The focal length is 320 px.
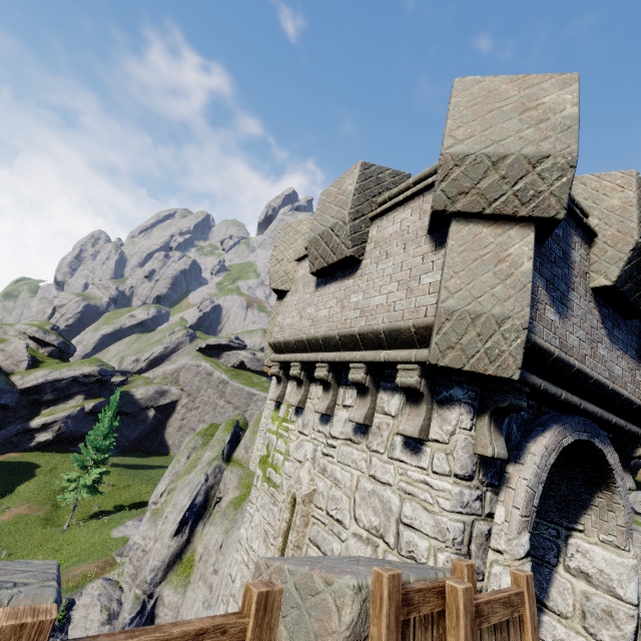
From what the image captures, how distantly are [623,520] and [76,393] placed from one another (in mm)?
59188

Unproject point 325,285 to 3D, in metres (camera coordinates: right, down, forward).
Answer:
(0.09, -0.68, 6.27)

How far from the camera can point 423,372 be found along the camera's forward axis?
3855 millimetres

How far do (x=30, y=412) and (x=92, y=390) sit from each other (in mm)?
7341

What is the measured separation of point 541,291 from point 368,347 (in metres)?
2.23

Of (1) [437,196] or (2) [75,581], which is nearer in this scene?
(1) [437,196]

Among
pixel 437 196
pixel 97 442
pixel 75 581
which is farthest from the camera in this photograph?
pixel 97 442

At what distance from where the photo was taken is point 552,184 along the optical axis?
3416 millimetres

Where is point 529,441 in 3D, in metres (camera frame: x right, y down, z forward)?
(2.61, 1.51, 4.00)

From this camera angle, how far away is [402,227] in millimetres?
4793

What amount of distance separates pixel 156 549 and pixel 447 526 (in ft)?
61.1

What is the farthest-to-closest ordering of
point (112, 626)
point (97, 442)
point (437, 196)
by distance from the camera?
point (97, 442)
point (112, 626)
point (437, 196)

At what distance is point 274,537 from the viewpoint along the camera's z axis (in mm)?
5684

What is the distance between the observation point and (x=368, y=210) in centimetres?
558

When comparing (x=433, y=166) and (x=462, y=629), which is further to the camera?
(x=433, y=166)

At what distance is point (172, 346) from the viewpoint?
73.6 m

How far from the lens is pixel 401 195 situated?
498 cm

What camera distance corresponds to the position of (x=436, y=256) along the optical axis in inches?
157

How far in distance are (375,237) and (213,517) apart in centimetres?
2002

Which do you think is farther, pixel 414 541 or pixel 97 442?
pixel 97 442

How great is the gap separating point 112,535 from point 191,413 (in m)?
33.3

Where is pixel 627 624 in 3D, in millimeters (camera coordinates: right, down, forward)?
(4422, 4379, 4617)

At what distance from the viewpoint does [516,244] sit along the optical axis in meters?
3.51
